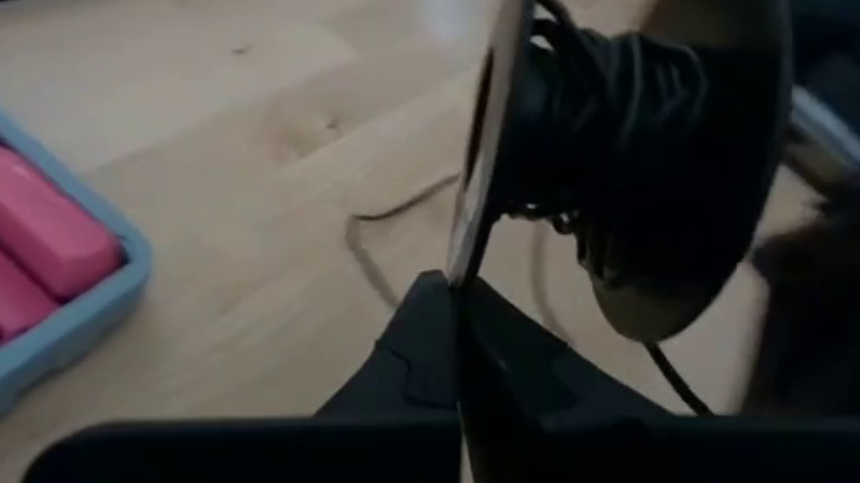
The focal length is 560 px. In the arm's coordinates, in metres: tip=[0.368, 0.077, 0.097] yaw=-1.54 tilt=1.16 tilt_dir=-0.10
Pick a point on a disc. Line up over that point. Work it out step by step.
Disc: at (721, 9)
Where the gripper would land: (346, 480)
Error right in the picture ≈ 0.032 m
Error up in the picture ≈ 0.034 m
Picture right, in the arm's axes = (cos(yaw), sin(yaw)) = (cos(-1.54), sin(-1.54)) = (0.031, -1.000)
Picture up, in the arm's axes = (-sin(yaw), cos(yaw)) = (1.000, 0.031)
Move = error right × picture right + error up × picture up = 0.032 × (0.031, -1.000) + 0.034 × (1.000, 0.031) = (0.035, -0.031) m
Target = tip + move = (0.368, 0.077) + (0.035, -0.031) = (0.403, 0.046) m
Length of the move = √(0.035² + (-0.031)²) = 0.047 m
Already lined up (within 0.02 m)? 0.047 ≥ 0.02, so no
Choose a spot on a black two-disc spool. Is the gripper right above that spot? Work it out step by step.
Black two-disc spool: at (664, 216)
Where the gripper would land: (346, 480)
Error right in the picture ≈ 0.030 m
Error up in the picture ≈ 0.008 m
Picture right, in the arm's axes = (cos(yaw), sin(yaw)) = (cos(-1.54), sin(-1.54)) = (0.031, -1.000)
Picture up, in the arm's axes = (-sin(yaw), cos(yaw)) = (1.000, 0.031)
Move = error right × picture right + error up × picture up = 0.030 × (0.031, -1.000) + 0.008 × (1.000, 0.031) = (0.009, -0.030) m
Target = tip + move = (0.368, 0.077) + (0.009, -0.030) = (0.377, 0.047) m
Length of the move = √(0.009² + (-0.030)²) = 0.031 m
Lined up (within 0.02 m)? 0.031 ≥ 0.02, so no
